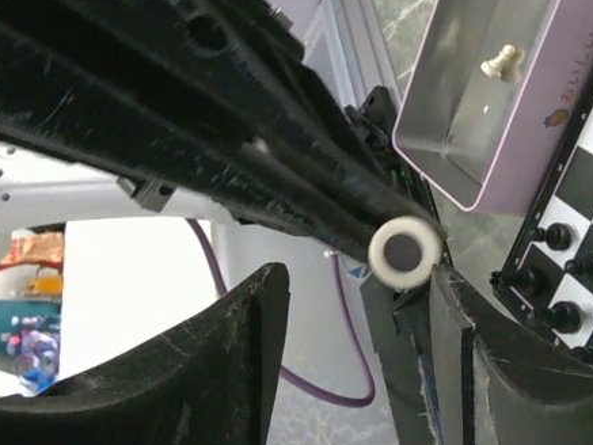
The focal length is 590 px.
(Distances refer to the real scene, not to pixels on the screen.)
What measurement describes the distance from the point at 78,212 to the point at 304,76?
30.2cm

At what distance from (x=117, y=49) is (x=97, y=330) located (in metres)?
2.22

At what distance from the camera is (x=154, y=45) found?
0.450ft

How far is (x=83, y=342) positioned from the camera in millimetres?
2247

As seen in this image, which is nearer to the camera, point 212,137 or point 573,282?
point 212,137

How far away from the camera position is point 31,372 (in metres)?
2.63

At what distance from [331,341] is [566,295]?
312 millimetres

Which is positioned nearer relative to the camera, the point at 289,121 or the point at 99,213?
the point at 289,121

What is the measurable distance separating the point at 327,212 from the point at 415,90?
0.29 metres

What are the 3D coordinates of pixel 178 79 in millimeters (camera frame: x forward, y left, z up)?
(143, 27, 34)

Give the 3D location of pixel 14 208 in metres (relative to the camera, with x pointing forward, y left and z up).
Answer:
(0.442, 0.195, 0.011)

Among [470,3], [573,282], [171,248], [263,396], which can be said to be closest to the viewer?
[263,396]

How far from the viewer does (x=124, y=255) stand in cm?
215.9

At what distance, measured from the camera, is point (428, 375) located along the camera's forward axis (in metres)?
0.44

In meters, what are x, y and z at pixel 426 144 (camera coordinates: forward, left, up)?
(0.438, -0.099, 0.059)

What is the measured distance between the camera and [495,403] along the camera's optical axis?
0.06 meters

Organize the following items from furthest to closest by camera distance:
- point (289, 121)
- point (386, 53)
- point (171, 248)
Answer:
point (171, 248) → point (386, 53) → point (289, 121)

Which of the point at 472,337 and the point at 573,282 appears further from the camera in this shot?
the point at 573,282

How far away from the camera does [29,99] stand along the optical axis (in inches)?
5.28

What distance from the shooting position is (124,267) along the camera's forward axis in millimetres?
2153

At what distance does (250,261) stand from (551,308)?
0.55 metres

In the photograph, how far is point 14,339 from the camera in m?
2.66

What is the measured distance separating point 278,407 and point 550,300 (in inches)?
18.21
